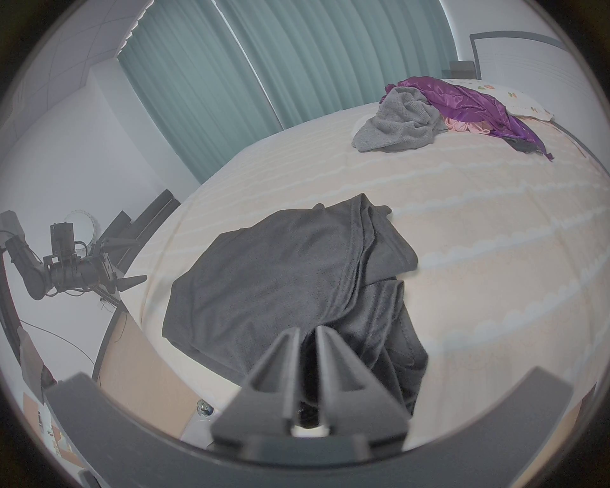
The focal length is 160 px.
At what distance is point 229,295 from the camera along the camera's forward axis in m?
0.172

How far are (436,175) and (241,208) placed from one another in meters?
0.388

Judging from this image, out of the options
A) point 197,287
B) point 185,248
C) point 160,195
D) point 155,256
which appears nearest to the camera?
point 197,287

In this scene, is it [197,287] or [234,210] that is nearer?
[197,287]

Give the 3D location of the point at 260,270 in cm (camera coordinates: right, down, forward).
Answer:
(-4.8, 2.8, 17.7)

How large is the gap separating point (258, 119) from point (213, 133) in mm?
637

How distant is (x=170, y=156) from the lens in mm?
1731

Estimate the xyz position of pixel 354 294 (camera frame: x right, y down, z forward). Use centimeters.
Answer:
(3.8, 3.8, 12.1)

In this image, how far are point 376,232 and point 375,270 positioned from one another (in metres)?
0.041

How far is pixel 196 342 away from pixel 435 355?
225 millimetres

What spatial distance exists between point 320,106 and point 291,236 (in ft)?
5.111

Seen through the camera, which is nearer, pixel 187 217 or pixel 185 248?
pixel 185 248

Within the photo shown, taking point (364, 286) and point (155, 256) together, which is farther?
point (155, 256)

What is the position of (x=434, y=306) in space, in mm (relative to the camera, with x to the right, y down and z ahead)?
(106, 51, 108)

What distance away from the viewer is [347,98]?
1071 mm

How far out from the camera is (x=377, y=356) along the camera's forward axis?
88 mm

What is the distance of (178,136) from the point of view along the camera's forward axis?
159.7 centimetres

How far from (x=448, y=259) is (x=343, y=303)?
4.41 inches

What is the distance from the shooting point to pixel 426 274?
0.419 feet

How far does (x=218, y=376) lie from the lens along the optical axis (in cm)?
12.9

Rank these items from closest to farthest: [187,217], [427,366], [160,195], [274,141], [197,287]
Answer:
[427,366] → [197,287] → [187,217] → [274,141] → [160,195]

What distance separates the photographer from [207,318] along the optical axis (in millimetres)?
162

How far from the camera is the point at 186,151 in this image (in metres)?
1.775
